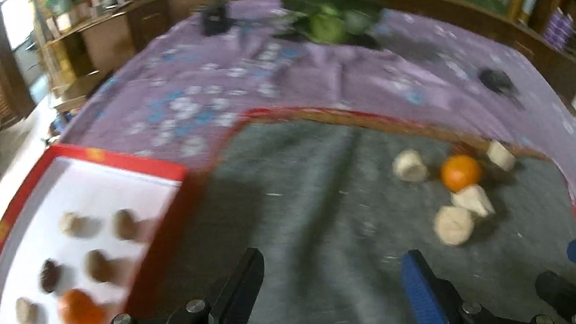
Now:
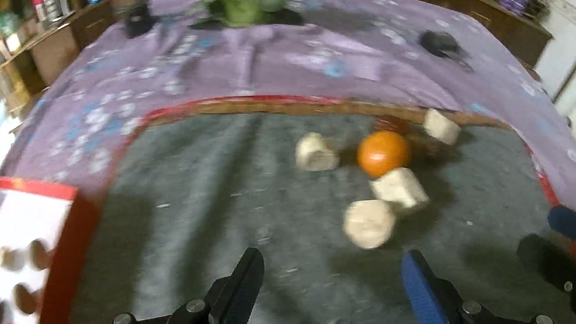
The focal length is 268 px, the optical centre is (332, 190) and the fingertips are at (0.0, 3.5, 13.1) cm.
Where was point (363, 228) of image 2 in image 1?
[450, 228]
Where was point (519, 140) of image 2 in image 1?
[559, 172]
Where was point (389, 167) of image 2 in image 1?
[467, 183]
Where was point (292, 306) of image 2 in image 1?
[394, 286]
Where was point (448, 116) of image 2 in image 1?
[506, 147]
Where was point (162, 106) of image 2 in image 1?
[260, 106]
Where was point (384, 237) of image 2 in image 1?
[465, 236]
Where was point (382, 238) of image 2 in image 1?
[464, 237]
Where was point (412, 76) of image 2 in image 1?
[477, 110]
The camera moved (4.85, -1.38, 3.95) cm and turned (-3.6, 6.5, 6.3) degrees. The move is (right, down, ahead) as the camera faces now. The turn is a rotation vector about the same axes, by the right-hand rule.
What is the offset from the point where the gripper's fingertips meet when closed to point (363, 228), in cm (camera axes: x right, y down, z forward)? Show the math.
In image 1: (450, 228)
Lens distortion: too large to triangulate
Depth by eye ≈ 14.8 cm
Right of the camera = (x − centre x) × depth / focal length = (363 − 332) × 14.8 / 268 = 1.7 cm
Down from the camera = (y − centre y) × depth / focal length = (228 − 190) × 14.8 / 268 = 2.1 cm
Offset = (right, down, depth) − fingertips = (1.7, 2.1, 14.8) − (0.0, 3.5, 13.1) = (1.7, -1.4, 1.7) cm
Between the fingers? no
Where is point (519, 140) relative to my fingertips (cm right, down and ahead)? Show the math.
In image 1: (559, 172)
Lens distortion: too large to triangulate
Depth by eye ≈ 22.5 cm
Right of the camera ≈ 19.5 cm
Down from the camera ≈ -5.2 cm
Offset = (right, down, depth) − fingertips = (19.5, -5.2, 22.5) − (0.0, 3.5, 13.1) = (19.5, -8.7, 9.4) cm
Between the fingers? no
